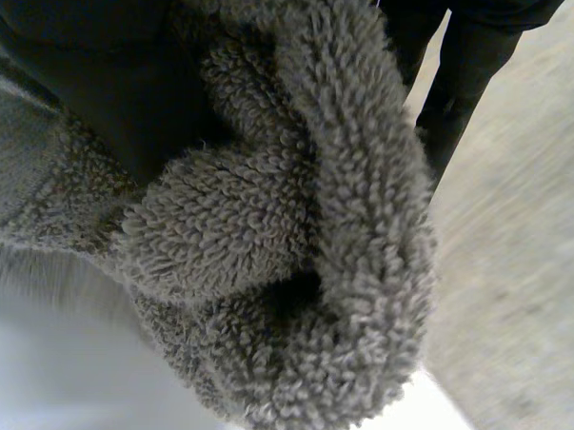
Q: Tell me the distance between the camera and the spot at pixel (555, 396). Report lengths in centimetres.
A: 45.5 centimeters
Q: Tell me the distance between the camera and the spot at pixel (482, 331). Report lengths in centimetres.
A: 51.1 centimeters
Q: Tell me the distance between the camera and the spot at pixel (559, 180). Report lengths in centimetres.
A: 49.9 centimeters
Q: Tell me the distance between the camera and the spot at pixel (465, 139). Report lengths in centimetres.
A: 57.5 centimeters
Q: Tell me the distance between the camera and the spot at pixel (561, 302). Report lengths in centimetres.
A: 47.1 centimeters
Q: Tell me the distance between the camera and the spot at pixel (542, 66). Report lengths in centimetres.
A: 53.7 centimeters
